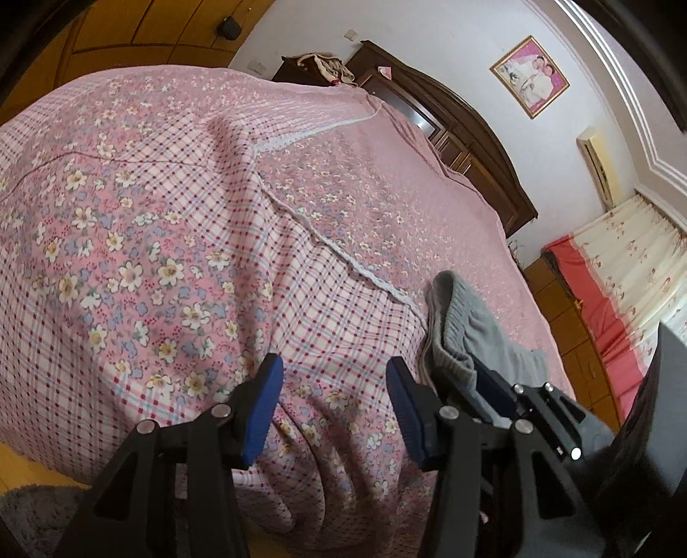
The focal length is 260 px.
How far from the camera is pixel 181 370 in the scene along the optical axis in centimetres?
10.6

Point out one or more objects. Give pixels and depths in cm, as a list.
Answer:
- pants [477,326]: 23.3 cm

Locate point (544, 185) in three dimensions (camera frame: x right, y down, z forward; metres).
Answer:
(2.250, -1.152, 1.974)

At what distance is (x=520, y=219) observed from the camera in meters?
2.214

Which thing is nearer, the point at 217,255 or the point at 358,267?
the point at 217,255

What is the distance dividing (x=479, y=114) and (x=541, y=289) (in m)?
1.897

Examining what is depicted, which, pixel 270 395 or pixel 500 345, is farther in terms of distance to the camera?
pixel 500 345

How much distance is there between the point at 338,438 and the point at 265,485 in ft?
0.150

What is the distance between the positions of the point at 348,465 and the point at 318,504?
0.028m

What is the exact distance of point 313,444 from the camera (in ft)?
0.386

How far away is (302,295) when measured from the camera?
169 millimetres

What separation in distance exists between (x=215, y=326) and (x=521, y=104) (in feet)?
9.809

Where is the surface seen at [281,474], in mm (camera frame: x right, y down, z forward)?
(-26, 91, 110)

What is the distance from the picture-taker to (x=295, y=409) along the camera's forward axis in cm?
12.5

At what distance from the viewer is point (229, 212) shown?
0.551ft

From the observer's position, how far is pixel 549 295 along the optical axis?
209.0 cm

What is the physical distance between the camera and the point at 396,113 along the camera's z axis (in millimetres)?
1589

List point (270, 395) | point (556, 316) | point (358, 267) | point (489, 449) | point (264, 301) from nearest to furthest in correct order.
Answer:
point (489, 449), point (270, 395), point (264, 301), point (358, 267), point (556, 316)
